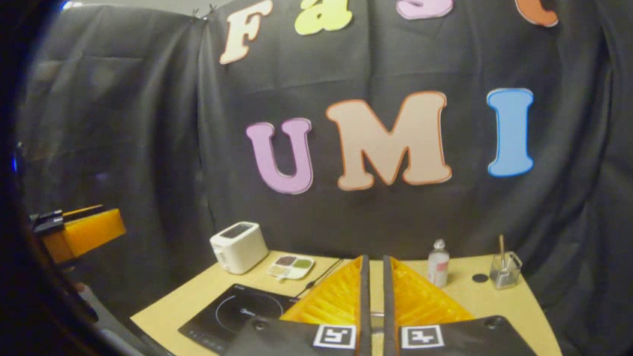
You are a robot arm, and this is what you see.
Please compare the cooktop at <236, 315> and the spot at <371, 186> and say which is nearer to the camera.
the cooktop at <236, 315>
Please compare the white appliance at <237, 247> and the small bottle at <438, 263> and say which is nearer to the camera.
the small bottle
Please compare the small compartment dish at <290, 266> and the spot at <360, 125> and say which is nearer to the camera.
the spot at <360, 125>
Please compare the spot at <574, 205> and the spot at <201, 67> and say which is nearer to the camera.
the spot at <574, 205>
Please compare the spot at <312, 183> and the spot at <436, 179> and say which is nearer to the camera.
the spot at <436, 179>
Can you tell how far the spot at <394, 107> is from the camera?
68.0 centimeters
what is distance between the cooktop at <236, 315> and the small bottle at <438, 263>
59.5 centimeters
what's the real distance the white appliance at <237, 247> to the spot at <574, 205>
125.2 centimeters
